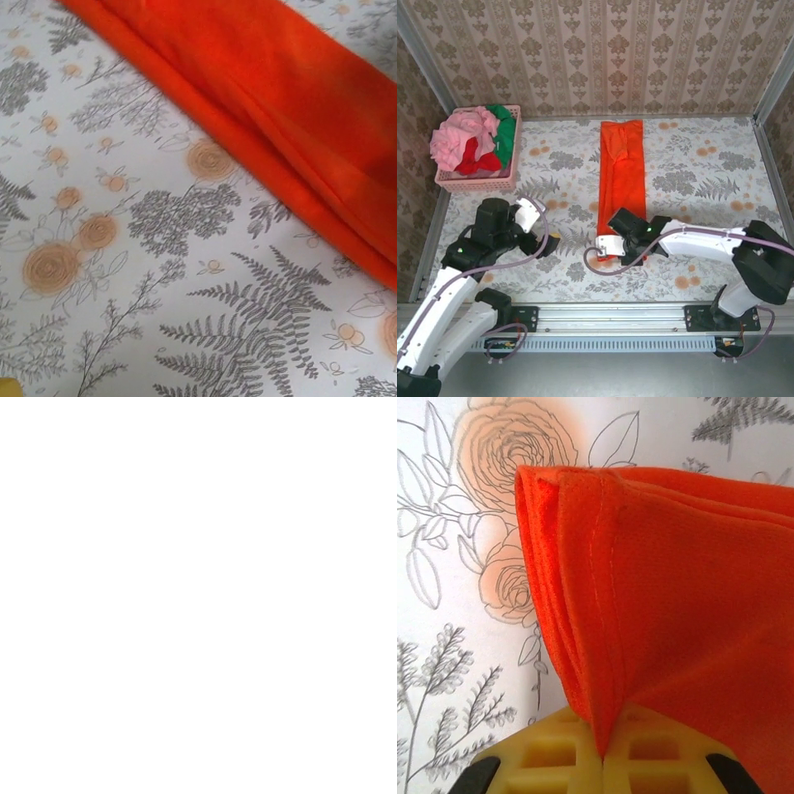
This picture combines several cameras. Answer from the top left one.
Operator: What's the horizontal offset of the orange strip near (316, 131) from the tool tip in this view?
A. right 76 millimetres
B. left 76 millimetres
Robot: A. right 76 millimetres
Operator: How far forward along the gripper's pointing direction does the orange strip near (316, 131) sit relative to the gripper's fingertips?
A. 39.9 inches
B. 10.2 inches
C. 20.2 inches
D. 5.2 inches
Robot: B. 10.2 inches
